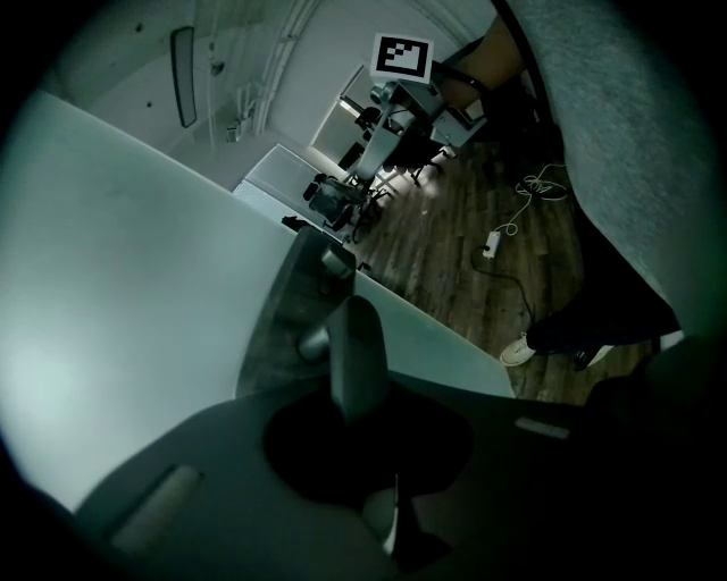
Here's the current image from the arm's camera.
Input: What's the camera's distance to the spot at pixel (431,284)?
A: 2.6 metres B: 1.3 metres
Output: B
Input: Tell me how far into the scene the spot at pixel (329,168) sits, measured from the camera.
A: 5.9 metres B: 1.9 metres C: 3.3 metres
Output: C
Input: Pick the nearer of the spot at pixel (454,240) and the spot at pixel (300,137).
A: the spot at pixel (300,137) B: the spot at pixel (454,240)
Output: B
